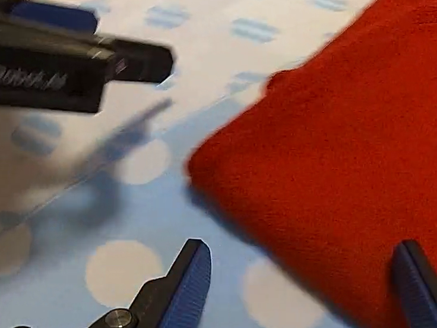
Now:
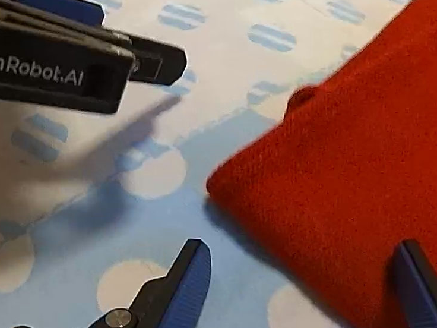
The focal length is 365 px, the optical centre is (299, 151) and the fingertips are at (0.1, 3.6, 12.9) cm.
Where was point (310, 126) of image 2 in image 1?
[286, 107]
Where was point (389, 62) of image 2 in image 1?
[365, 43]
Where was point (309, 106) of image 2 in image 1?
[283, 88]
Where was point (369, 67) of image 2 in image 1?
[345, 48]
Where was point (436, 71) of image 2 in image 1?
[416, 49]
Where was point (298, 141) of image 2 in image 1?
[274, 123]
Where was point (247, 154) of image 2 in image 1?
[222, 137]
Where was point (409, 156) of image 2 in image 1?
[390, 136]
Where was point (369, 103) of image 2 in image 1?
[346, 83]
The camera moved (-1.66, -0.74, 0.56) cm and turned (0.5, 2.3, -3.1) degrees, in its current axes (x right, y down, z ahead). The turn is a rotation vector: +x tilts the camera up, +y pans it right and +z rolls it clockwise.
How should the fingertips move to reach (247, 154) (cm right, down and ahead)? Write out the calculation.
Same point in image 1: (222, 137)
Lens distortion: small
Corrected for the turn = (222, 137) rotated by (-0.5, -2.3, 3.1) degrees = (207, 135)
Parallax in x = 207 - 247 = -40 px
Pixels from centre = 207 - 299 = -92 px
Depth = (focal length * move right - pixels from centre * move ahead) / parallax = (365 * (-1.66) - (-92) * 0.56) / (-40) = (-605.9 - (-51.52)) / (-40) = -554.38 / (-40) = 13.9 cm
Right of the camera = (x - centre x) * depth / focal length = (247 - 299) * 13.9 / 365 = -2.0 cm
Down from the camera = (y - centre y) * depth / focal length = (154 - 151) * 13.9 / 365 = 0.1 cm
From the fingertips = (right, down, depth) - fingertips = (-2.0, 0.1, 13.9) - (0.1, 3.6, 12.9) = (-2.1, -3.5, 1.0) cm
Would closing now pinch that exact spot? no
